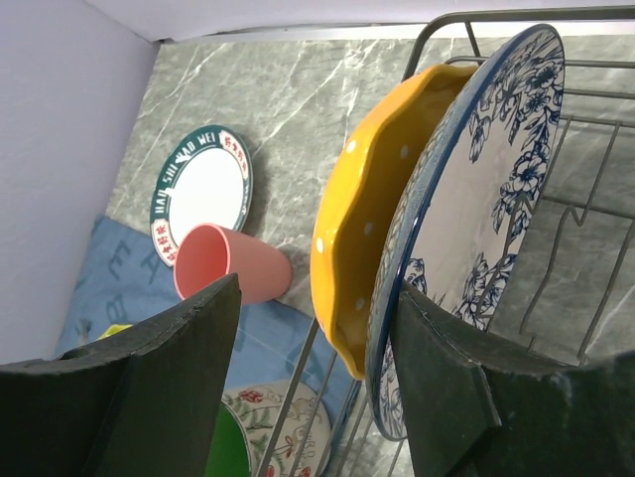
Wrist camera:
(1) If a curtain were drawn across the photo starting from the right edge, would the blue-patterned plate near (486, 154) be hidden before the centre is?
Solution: yes
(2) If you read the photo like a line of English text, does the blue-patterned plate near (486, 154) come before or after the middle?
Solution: after
